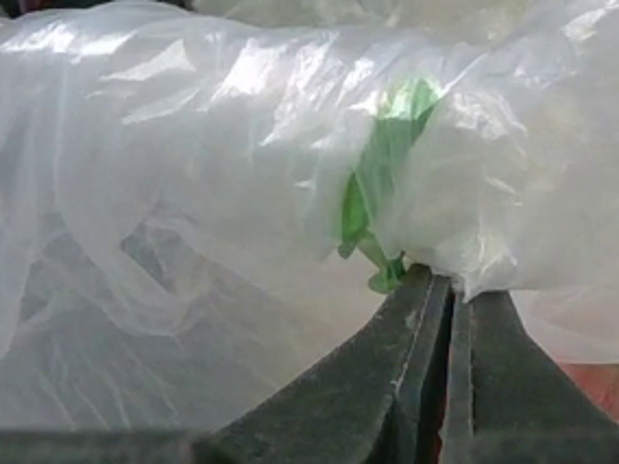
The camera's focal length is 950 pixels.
Is the point at (382, 358) farther from the camera than the point at (607, 303), or is it the other way around?
A) the point at (382, 358) B) the point at (607, 303)
B
Taking 290 mm as the threshold, is the point at (615, 155) beyond it from the camera?
A) Yes B) No
B
What's the camera's distance to the point at (583, 208)?
A) 29 mm B) 14 mm C) 118 mm D) 58 mm
C
Can you tell how far the point at (158, 221) is from the camera?
A) 203 mm B) 137 mm
B
What's the range from the camera to the point at (103, 62)?
A) 135 mm B) 234 mm C) 78 mm D) 405 mm
A
